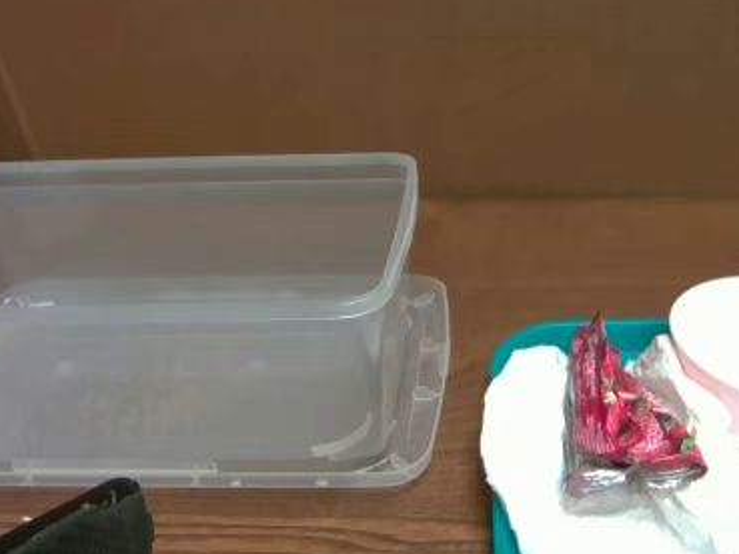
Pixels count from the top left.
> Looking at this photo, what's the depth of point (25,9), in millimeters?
614
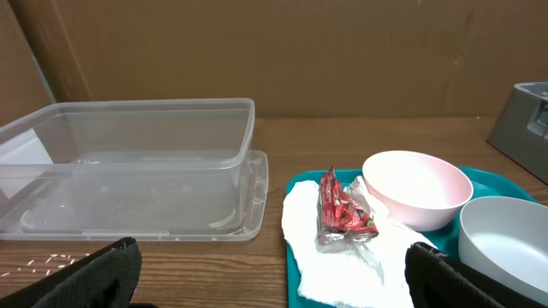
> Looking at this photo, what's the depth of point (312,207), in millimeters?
329
